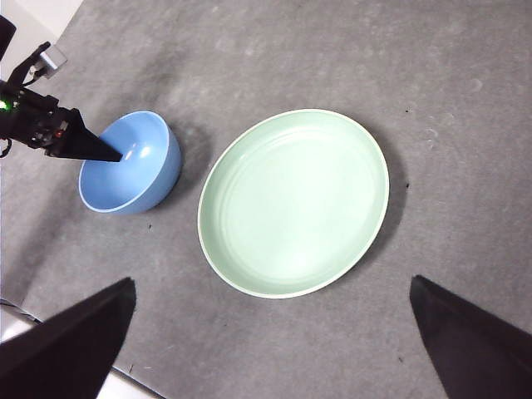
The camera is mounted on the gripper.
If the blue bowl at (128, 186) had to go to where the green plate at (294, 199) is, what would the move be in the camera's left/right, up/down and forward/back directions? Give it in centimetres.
right: 21.4 centimetres / down: 1.6 centimetres / back: 11.4 centimetres
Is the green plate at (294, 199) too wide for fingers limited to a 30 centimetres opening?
no
